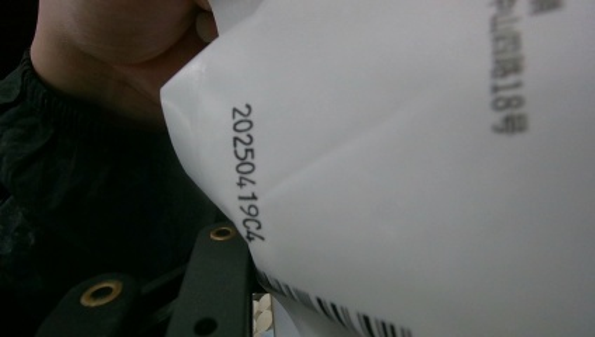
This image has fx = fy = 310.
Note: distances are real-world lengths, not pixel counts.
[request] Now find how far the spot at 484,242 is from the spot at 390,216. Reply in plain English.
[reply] The 3D distance between the spot at 390,216 and the spot at 484,242 comes to 0.6 in.
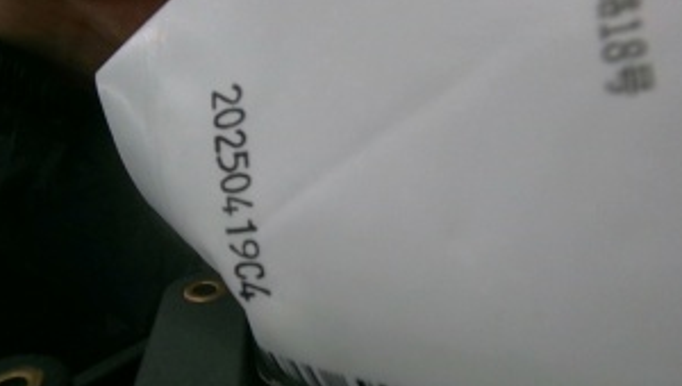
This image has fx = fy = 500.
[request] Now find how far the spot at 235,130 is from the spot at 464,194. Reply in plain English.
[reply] The 3D distance between the spot at 464,194 and the spot at 235,130 comes to 1.4 in.
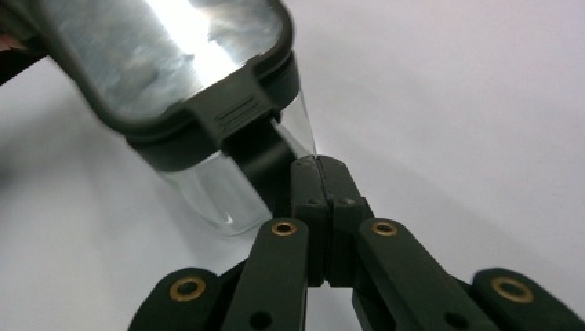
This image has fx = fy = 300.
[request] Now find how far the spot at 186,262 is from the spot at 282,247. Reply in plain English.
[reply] The 3D distance between the spot at 282,247 and the spot at 186,262 comes to 5.2 in.
